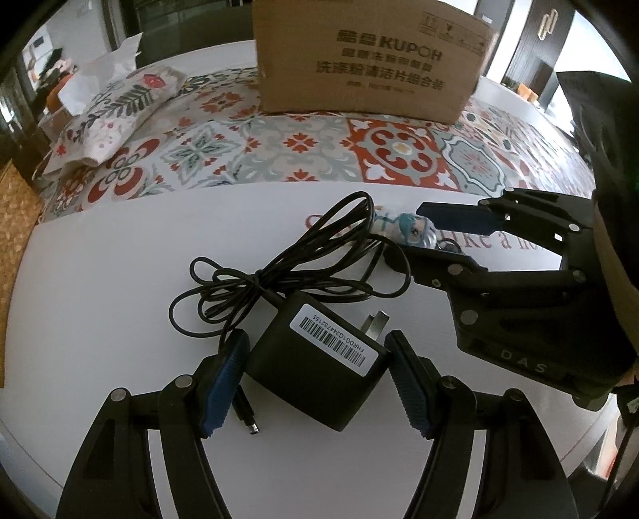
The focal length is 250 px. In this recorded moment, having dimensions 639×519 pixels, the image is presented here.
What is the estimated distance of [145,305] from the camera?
0.124 metres

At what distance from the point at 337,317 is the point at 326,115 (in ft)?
0.688

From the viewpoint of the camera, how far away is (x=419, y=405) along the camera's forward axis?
6.8 cm

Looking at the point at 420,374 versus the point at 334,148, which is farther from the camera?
the point at 334,148

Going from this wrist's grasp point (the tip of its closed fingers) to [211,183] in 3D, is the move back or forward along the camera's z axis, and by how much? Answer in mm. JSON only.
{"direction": "forward", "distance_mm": 34}

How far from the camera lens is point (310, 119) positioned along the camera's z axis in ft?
0.673

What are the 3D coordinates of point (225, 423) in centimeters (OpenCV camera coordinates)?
(-4.6, 7.7, 10.1)

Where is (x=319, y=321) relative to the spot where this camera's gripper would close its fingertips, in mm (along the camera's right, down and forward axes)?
(1, -16, -37)

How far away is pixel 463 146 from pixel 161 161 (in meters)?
0.313

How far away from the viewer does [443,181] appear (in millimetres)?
181

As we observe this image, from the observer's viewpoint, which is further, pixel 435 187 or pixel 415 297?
pixel 435 187

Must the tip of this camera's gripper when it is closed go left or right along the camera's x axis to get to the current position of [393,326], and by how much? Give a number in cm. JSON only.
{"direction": "right", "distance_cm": 4.2}

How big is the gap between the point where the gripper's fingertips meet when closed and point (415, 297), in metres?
0.062

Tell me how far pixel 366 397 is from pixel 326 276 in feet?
0.199

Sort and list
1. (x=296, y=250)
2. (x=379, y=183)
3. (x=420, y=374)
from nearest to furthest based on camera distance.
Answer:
(x=420, y=374)
(x=296, y=250)
(x=379, y=183)

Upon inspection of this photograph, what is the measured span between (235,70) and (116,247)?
0.333 meters

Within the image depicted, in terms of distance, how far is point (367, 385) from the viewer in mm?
90

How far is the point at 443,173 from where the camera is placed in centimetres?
18.6

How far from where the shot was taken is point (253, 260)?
14.0 cm

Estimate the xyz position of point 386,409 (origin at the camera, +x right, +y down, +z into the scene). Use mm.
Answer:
(36, 71, 109)

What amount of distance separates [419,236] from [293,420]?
0.119 m

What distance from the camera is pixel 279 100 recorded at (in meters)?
0.193

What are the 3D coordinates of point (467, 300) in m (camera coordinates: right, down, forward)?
(0.060, 0.012, 0.085)

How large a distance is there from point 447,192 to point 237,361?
19.4 centimetres

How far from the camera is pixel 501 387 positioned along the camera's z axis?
0.113 metres

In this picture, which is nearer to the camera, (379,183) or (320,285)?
(320,285)

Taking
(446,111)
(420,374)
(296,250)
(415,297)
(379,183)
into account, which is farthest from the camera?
(446,111)
